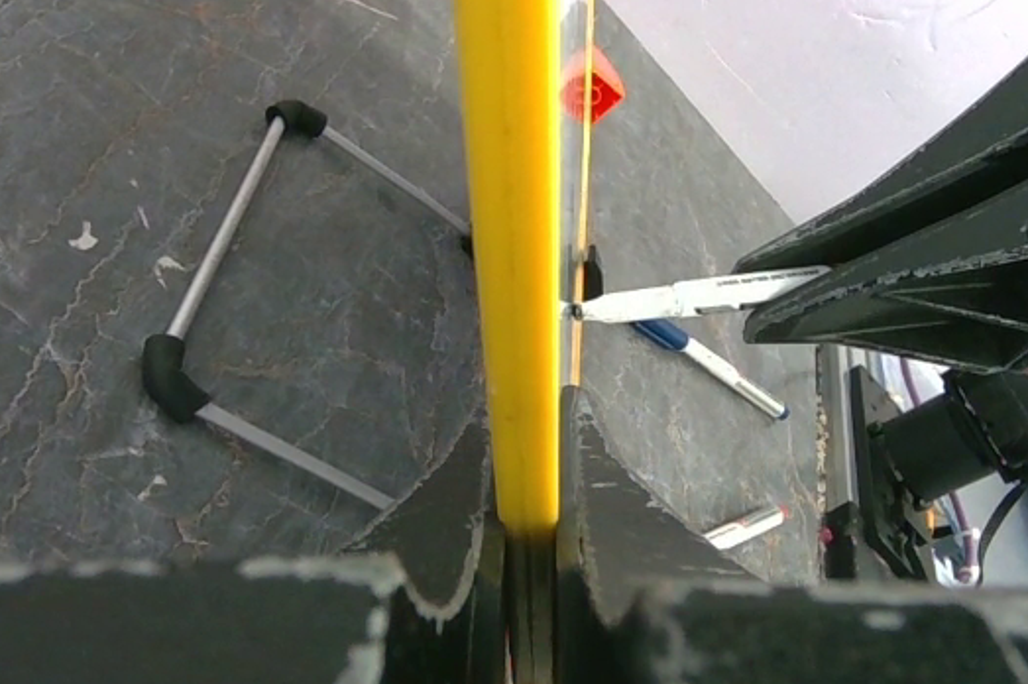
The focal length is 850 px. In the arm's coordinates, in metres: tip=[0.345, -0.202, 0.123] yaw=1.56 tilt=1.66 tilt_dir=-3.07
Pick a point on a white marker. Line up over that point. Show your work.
White marker: pixel (767, 517)
Going straight down, the gripper lands at: (229, 635)
Offset right in the image: about 0.262 m
Offset up in the image: about 0.144 m
Image right, in the arm's axes = (cos(yaw), sin(yaw)) = (cos(1.56), sin(1.56)) = (0.011, 1.000)
Image up, in the arm's axes = (-sin(yaw), cos(yaw)) = (-1.000, 0.011)
Move = offset right * image right + offset up * image up = 0.262 * (0.011, 1.000) + 0.144 * (-1.000, 0.011) = (-0.141, 0.264) m
Target = tip + move = (0.345, -0.202) + (-0.141, 0.264) = (0.204, 0.062) m
Length of the move = sqrt((-0.141)^2 + 0.264^2) = 0.299 m
Lined up before moving (within 0.02 m)? 0.299 >= 0.02, so no
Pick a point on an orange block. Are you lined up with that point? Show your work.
Orange block: pixel (610, 99)
Going straight down, the gripper lands at: (229, 635)
Offset right in the image: about 0.146 m
Offset up in the image: about 0.397 m
Image right, in the arm's axes = (cos(yaw), sin(yaw)) = (cos(1.56), sin(1.56)) = (0.011, 1.000)
Image up, in the arm's axes = (-sin(yaw), cos(yaw)) = (-1.000, 0.011)
Move = offset right * image right + offset up * image up = 0.146 * (0.011, 1.000) + 0.397 * (-1.000, 0.011) = (-0.395, 0.150) m
Target = tip + move = (0.345, -0.202) + (-0.395, 0.150) = (-0.050, -0.052) m
Length of the move = sqrt((-0.395)^2 + 0.150^2) = 0.423 m
Lined up (within 0.02 m)? 0.423 >= 0.02, so no
